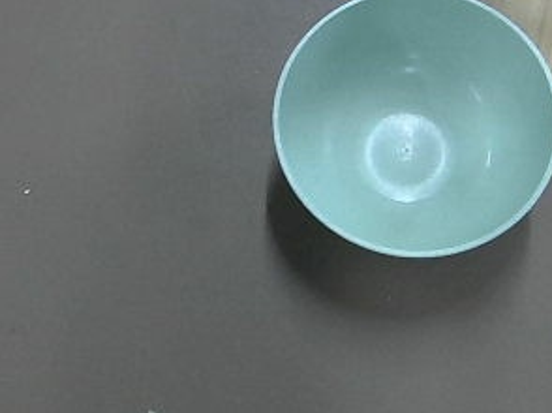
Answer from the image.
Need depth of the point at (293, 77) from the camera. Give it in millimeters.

422

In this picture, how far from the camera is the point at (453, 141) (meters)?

0.453

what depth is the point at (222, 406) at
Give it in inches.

17.3

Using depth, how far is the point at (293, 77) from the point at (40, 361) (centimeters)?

19.7

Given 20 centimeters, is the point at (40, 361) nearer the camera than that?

no

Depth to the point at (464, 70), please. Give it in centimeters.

44.5

